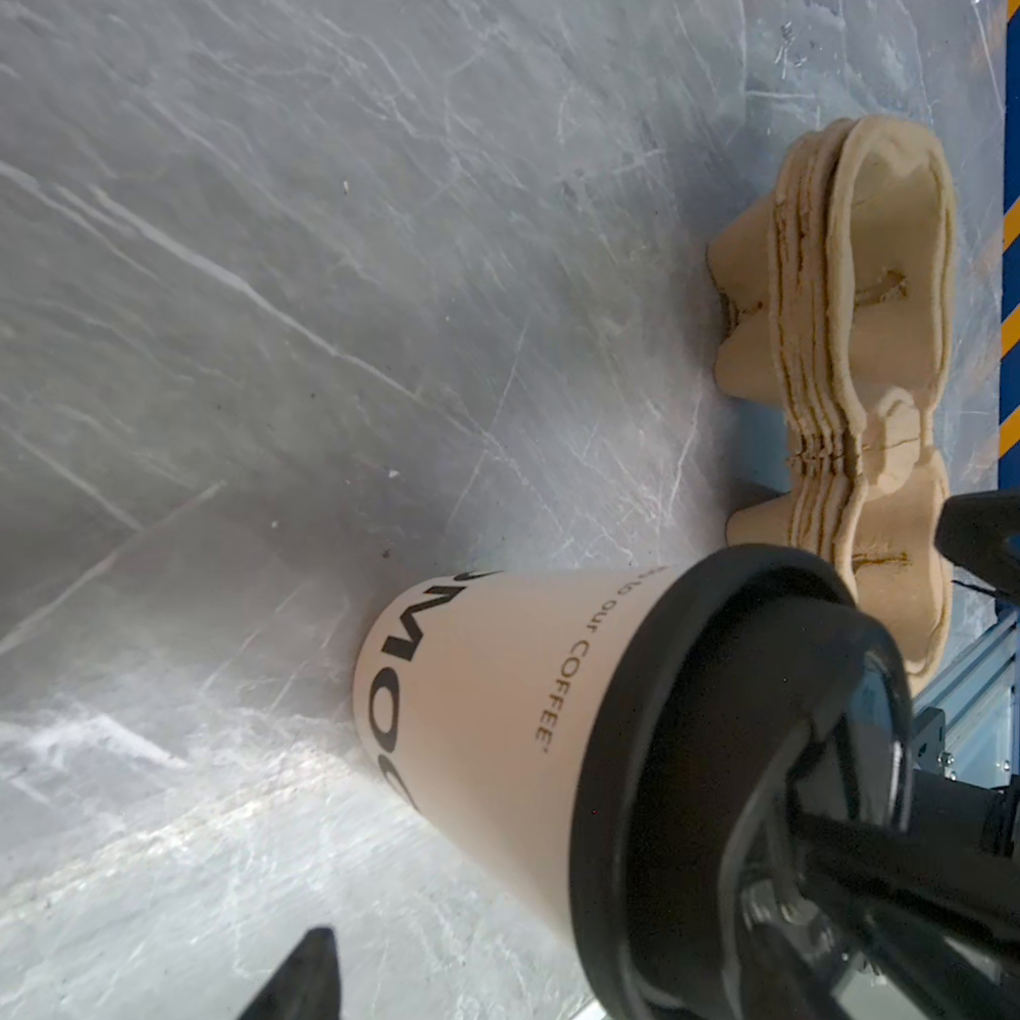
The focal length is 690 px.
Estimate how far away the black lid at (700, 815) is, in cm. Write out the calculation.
True span: about 7.4 cm
Opposite edges: (587, 980), (849, 599)
Span in pixels = sqrt((849 - 587)^2 + (980 - 599)^2) = 462 px
Depth = focal length * true span / span in pixels = 690 * 7.4 / 462 = 11.1 cm
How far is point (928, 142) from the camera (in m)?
0.256
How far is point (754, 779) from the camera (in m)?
0.100
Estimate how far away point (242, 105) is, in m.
0.160
